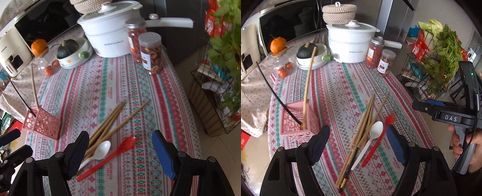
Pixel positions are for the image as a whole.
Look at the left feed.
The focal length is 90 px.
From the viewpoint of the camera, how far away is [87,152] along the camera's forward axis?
239 mm

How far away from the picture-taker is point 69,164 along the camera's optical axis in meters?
0.064

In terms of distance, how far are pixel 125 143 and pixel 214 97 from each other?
387mm

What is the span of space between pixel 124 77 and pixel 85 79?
15.0 cm

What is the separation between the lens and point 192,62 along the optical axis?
669 millimetres

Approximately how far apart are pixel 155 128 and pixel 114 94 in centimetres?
15.3

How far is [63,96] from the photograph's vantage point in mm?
372

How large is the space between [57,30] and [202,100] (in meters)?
0.812

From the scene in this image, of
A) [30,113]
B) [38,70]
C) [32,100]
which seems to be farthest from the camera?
[32,100]

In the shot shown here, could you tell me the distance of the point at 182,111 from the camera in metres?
0.239

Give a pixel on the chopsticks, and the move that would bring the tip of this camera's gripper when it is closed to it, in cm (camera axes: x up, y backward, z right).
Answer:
[108,125], offset (-2.4, -14.2, -3.2)

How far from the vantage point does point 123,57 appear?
15.63 inches

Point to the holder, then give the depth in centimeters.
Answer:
[45,126], 24.7 centimeters

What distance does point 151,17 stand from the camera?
310mm

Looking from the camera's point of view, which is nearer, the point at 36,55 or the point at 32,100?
the point at 36,55

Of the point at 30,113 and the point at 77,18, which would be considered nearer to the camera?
the point at 30,113

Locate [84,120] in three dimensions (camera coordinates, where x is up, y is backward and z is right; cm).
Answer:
(-5.5, -30.1, -10.4)

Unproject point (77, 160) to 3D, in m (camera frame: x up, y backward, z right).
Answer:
(-0.051, -0.079, -0.037)

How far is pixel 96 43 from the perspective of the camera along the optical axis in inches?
13.83
